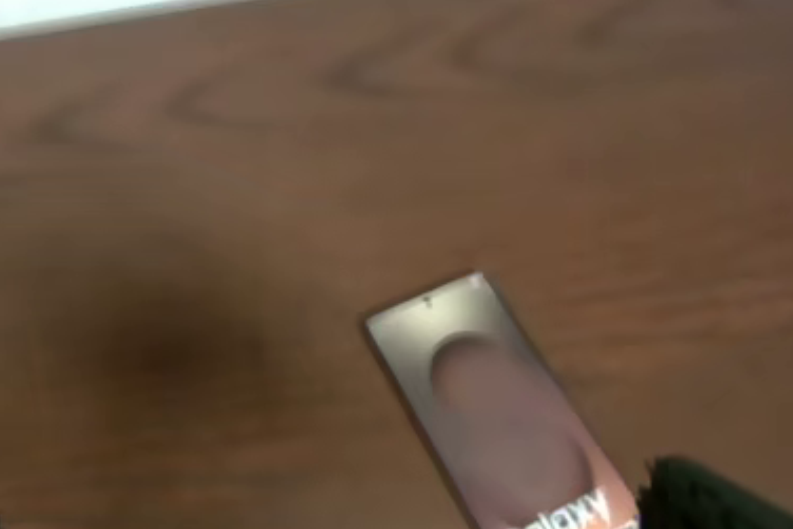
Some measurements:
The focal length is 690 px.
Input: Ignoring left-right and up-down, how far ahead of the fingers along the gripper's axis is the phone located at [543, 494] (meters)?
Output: about 0.171 m
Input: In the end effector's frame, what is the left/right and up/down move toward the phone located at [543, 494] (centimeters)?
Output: 11.5 cm right and 17.3 cm down
